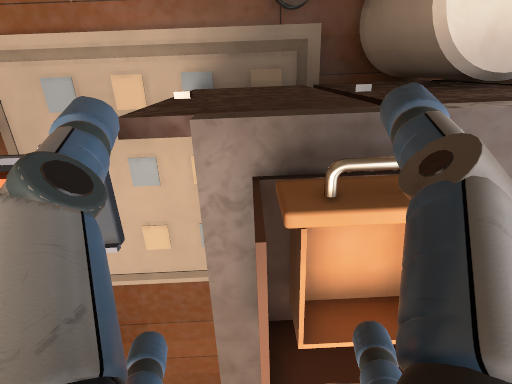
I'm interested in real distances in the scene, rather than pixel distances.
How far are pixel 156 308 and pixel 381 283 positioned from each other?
5.000 ft

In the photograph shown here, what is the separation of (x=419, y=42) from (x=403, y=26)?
79 mm

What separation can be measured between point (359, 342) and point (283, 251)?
218 mm

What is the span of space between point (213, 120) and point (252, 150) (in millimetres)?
55

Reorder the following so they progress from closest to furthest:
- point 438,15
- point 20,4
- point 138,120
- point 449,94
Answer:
point 138,120, point 449,94, point 438,15, point 20,4

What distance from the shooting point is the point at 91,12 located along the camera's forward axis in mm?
1082

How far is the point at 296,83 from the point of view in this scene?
3.847 feet

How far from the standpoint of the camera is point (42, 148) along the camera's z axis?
0.265ft

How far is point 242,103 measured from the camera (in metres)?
0.587

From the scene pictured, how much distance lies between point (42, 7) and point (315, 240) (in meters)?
1.330

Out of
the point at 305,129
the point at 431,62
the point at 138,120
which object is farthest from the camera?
the point at 431,62

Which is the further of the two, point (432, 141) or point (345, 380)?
point (345, 380)

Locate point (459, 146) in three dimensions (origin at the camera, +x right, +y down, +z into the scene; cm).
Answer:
(5.0, -1.1, 7.3)

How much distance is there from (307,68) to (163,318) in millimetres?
1467

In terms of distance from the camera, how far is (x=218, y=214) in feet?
1.229

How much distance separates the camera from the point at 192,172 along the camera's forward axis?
51.29 inches

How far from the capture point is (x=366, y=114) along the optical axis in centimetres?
33.2

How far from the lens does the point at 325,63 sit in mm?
1170

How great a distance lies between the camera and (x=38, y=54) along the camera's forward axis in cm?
110.4

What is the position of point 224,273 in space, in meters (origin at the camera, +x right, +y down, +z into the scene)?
(-0.044, 0.113, 0.409)

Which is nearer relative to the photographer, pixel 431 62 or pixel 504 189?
pixel 504 189

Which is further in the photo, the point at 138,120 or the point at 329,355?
the point at 138,120

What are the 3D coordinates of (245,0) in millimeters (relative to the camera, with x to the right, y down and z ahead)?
(-38, -700, 1081)
